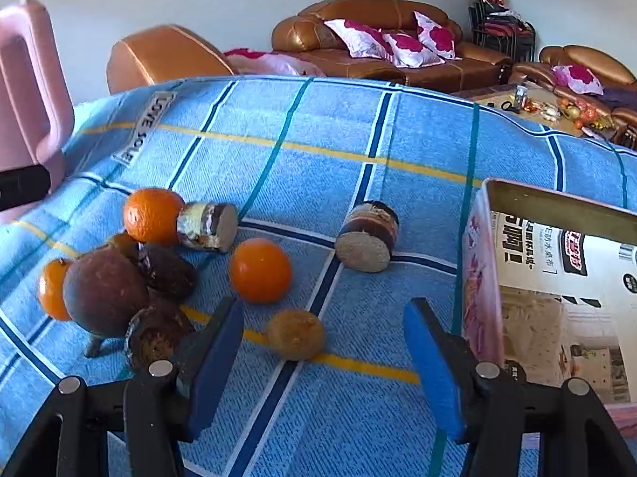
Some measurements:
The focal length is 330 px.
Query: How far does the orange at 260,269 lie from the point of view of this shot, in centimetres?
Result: approx. 16.9 centimetres
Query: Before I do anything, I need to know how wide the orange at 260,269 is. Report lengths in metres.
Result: approx. 0.034 metres
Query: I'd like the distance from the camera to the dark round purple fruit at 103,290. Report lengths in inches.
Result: approx. 5.2 inches
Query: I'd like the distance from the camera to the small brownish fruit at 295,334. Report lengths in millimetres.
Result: approx. 145 millimetres
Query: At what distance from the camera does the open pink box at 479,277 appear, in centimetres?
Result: approx. 14.9 centimetres
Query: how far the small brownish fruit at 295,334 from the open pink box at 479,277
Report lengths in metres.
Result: approx. 0.093 metres
